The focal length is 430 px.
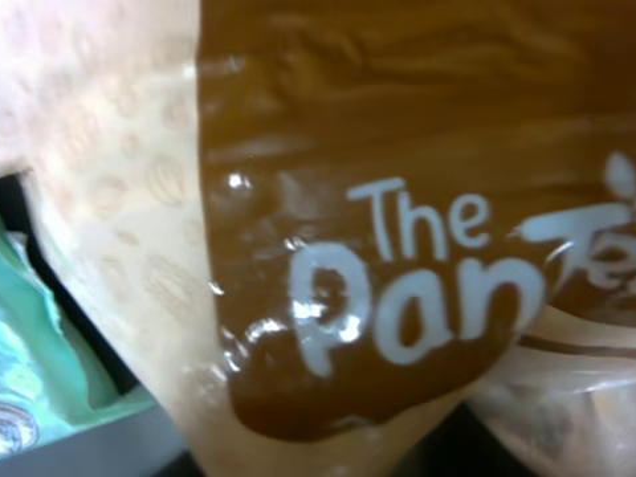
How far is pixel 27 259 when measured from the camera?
84mm

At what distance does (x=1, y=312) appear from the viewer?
0.282 ft

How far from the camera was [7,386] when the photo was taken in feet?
0.299

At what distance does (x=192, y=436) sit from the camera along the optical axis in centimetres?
6.6

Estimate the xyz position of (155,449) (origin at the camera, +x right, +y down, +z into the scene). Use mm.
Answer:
(-43, 56, 117)

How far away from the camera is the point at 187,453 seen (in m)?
0.061

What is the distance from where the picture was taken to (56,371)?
0.091 m

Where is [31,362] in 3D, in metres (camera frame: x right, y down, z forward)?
(-0.056, 0.025, 0.089)

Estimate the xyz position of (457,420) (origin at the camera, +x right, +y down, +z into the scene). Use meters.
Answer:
(0.022, 0.029, 0.067)

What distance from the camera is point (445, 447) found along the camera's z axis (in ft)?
0.210

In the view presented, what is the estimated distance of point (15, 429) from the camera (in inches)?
3.80

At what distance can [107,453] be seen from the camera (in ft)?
0.391
